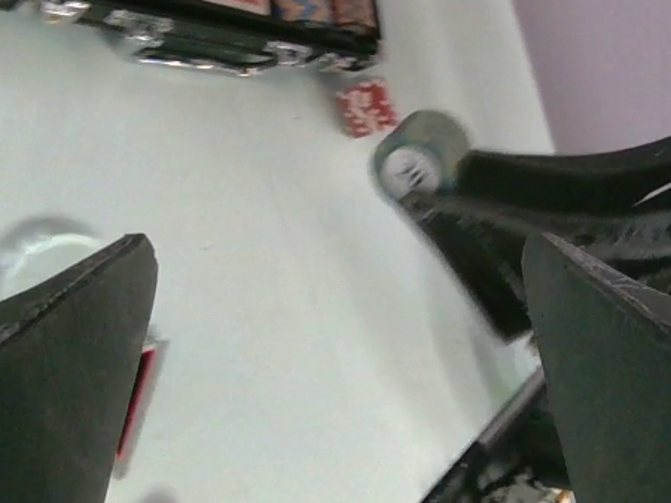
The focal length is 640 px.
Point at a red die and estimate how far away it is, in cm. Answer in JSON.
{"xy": [363, 100], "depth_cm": 46.7}
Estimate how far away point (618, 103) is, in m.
0.76
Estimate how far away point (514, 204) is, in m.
0.29
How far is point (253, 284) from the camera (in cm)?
40.7
